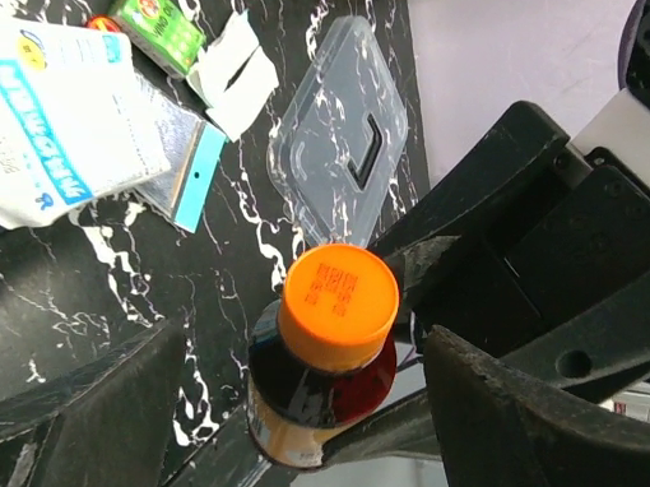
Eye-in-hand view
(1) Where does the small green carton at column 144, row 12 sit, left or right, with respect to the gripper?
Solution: left
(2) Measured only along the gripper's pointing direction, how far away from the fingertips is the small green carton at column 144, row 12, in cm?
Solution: 22.8
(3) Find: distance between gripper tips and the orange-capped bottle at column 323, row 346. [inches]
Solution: 1.3
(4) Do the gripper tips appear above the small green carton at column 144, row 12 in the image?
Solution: no
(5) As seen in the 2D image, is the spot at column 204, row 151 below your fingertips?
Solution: no
